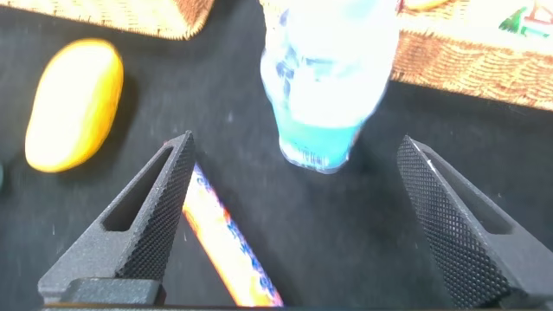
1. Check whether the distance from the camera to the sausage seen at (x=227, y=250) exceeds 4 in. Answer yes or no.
yes
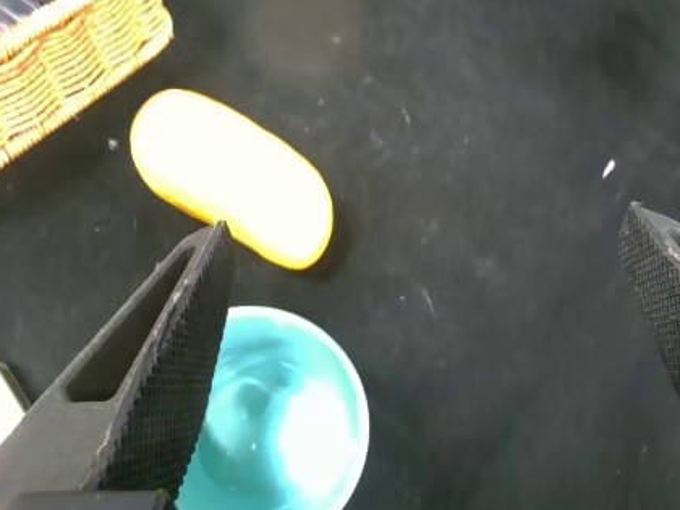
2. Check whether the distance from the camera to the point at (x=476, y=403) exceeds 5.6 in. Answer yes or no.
yes
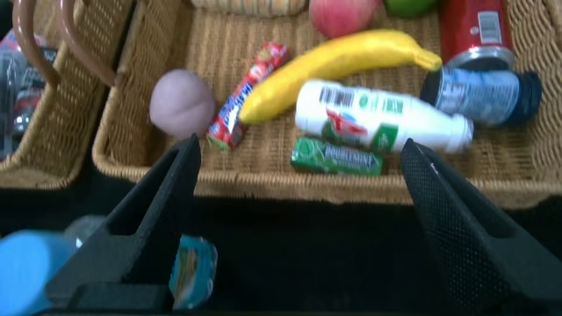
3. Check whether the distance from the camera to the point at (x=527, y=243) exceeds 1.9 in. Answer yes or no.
yes
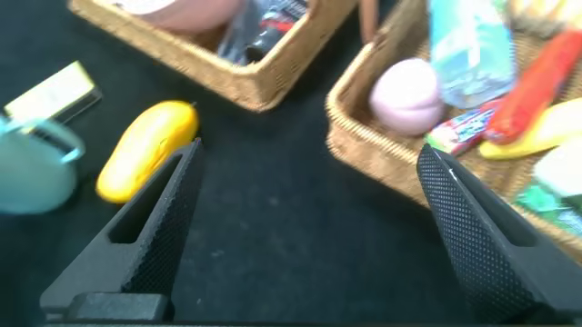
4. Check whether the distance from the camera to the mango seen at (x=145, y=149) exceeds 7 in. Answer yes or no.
yes
